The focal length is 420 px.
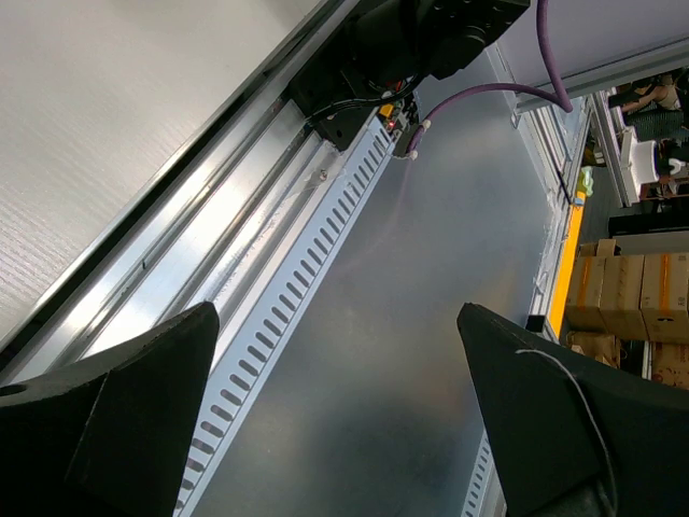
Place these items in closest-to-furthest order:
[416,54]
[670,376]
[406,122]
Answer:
1. [416,54]
2. [406,122]
3. [670,376]

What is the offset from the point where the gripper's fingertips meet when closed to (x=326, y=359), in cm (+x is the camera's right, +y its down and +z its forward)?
(-1.4, 5.8, 18.8)

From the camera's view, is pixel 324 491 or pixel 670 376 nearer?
pixel 324 491

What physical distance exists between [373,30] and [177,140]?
0.185 meters

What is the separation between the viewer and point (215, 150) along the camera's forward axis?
277 millimetres

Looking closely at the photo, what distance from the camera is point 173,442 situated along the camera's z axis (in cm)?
11.1

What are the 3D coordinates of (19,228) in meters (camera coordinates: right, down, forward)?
(-0.157, -0.016, 0.199)

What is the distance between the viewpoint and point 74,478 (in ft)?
0.231

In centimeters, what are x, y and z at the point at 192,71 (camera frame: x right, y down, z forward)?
(-9.9, -12.2, 26.7)

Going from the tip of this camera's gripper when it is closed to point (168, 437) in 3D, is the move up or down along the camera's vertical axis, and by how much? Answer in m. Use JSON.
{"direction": "down", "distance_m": 0.026}

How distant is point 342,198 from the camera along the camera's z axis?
0.361 meters

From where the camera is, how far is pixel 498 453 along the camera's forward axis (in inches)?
4.58

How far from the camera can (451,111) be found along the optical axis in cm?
50.5

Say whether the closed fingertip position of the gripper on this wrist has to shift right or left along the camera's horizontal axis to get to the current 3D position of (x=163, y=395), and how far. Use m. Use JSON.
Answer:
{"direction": "left", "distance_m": 0.044}

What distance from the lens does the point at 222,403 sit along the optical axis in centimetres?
26.9

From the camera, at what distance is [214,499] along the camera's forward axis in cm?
26.2

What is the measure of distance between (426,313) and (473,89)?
0.279m

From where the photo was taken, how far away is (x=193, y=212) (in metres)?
0.264

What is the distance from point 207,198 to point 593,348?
11.722ft

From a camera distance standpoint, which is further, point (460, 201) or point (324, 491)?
point (460, 201)

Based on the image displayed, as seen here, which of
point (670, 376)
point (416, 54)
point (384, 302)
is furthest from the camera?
point (670, 376)

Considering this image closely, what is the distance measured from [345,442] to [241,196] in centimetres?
21.5

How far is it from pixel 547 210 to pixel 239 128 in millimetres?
617

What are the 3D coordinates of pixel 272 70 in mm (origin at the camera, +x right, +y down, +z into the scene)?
(-56, -147, 321)

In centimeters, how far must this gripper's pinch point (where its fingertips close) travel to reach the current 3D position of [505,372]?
5.9

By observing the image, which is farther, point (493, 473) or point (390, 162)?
point (493, 473)

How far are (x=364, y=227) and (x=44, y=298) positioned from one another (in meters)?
0.245
